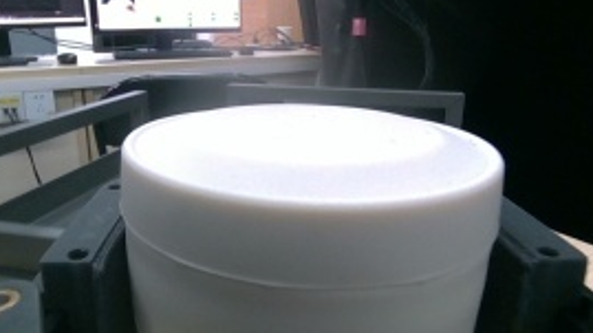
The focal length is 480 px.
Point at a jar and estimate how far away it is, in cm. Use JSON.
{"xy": [311, 241], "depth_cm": 5.8}
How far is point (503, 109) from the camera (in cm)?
142.4
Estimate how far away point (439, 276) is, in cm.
6.3
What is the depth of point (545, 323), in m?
0.072
